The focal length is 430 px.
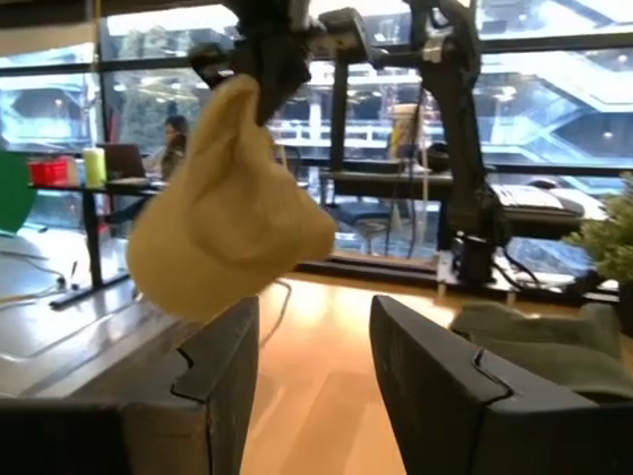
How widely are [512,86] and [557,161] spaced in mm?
625

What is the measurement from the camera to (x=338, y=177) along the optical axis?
1.257m

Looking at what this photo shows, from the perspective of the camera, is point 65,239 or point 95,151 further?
point 65,239

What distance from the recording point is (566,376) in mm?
437

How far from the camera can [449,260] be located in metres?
0.838

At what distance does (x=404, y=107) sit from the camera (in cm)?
159.0

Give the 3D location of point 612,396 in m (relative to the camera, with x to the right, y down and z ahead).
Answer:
(0.272, 0.147, 0.415)

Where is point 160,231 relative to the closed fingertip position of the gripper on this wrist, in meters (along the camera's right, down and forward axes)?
(-0.151, -0.026, 0.290)

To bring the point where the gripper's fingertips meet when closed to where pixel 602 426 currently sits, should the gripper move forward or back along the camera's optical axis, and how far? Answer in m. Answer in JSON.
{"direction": "back", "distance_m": 0.068}

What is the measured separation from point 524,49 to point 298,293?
313.3 centimetres

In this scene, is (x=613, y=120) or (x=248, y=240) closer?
(x=248, y=240)

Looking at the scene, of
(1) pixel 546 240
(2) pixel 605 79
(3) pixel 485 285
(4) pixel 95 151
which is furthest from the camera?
(2) pixel 605 79

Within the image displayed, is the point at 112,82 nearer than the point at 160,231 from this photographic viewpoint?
No

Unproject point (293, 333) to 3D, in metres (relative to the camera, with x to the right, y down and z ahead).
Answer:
(-0.033, 0.130, 0.578)

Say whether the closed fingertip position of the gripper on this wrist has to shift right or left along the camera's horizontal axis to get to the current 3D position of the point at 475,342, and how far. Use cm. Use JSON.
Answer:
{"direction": "right", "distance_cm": 19.3}

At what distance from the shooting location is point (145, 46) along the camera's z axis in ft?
11.615

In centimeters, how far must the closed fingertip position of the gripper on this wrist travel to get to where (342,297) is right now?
60.8

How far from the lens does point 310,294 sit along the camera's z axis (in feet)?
2.358

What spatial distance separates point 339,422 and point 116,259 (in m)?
3.162

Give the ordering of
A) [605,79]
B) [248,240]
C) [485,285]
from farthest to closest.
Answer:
[605,79]
[485,285]
[248,240]

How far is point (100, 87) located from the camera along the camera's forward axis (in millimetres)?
3701

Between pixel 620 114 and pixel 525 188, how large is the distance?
2275mm

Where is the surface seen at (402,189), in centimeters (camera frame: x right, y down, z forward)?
(23.3, -13.2, 119.8)

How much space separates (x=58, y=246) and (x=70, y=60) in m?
1.698

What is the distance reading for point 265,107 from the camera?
0.390 meters

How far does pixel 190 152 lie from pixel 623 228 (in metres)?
0.533

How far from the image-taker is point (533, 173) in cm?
325.1
